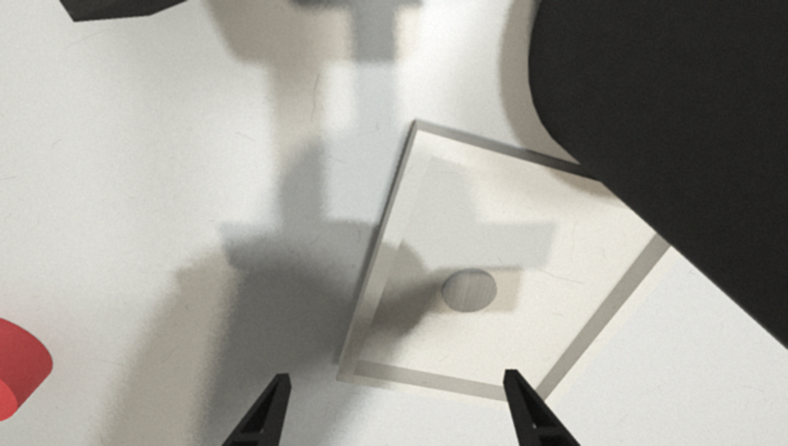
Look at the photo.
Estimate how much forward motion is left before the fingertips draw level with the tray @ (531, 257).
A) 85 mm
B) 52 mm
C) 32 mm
B
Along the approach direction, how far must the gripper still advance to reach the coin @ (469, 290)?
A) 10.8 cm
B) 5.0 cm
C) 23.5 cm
B
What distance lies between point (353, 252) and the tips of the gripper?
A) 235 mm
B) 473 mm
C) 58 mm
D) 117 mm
C
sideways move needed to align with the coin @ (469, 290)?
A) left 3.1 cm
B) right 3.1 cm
B
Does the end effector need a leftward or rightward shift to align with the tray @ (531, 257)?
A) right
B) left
A
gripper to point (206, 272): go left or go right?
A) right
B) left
B
